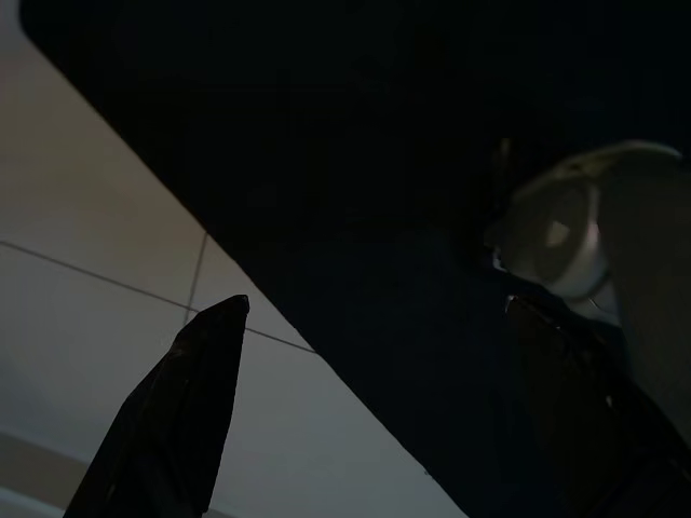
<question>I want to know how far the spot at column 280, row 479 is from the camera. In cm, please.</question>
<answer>82 cm, roughly.</answer>
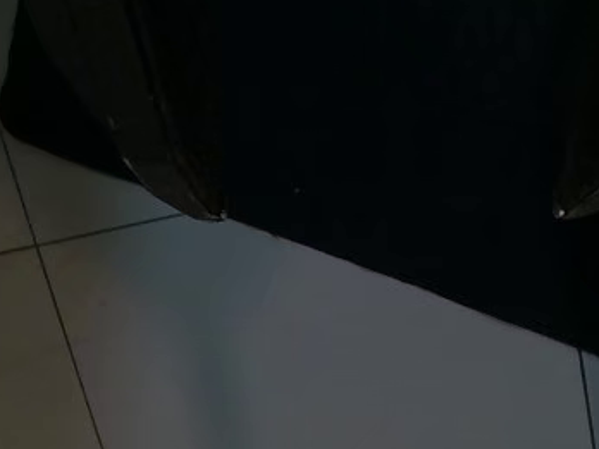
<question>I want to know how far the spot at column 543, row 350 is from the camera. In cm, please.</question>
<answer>71 cm, roughly.</answer>
